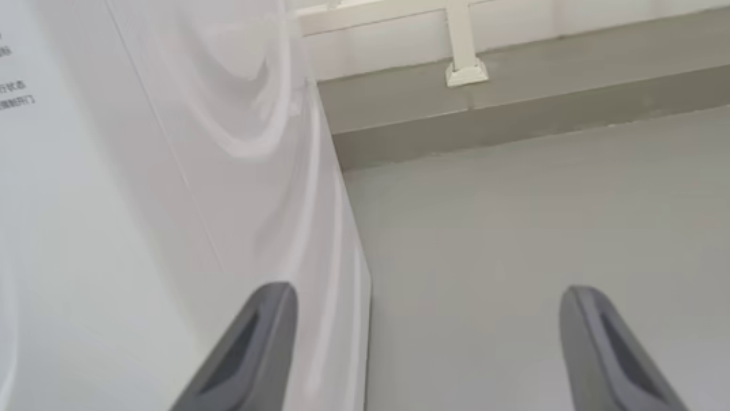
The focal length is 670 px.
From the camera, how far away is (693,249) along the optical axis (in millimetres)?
792

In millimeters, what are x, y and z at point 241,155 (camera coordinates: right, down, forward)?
(-81, -32, 448)

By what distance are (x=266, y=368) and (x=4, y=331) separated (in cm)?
31.4

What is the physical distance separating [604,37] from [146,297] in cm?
115.0

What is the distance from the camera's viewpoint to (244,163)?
0.451 meters

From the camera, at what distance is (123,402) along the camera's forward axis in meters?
0.364

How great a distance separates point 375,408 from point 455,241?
306 mm

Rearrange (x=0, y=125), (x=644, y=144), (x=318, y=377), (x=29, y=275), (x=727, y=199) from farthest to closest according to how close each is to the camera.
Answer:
(x=644, y=144)
(x=727, y=199)
(x=318, y=377)
(x=29, y=275)
(x=0, y=125)

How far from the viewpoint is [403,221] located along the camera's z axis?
1.003m

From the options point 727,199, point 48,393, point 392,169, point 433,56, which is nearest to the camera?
point 48,393

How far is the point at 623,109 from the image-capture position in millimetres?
1093

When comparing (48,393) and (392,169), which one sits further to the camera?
(392,169)

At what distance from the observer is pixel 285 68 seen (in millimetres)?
609

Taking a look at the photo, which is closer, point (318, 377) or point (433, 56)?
point (318, 377)

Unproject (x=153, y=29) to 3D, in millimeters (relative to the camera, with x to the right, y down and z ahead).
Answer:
(-106, -88, 347)

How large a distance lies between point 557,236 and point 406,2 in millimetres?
513

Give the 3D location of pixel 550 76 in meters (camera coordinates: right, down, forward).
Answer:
(0.322, -0.224, 1.161)

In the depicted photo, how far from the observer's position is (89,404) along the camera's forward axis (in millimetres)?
366

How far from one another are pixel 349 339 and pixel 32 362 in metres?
0.359

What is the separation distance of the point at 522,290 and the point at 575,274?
0.070 m

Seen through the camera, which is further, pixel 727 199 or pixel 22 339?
pixel 727 199

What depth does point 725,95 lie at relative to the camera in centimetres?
106.8

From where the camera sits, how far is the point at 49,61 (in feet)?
0.882
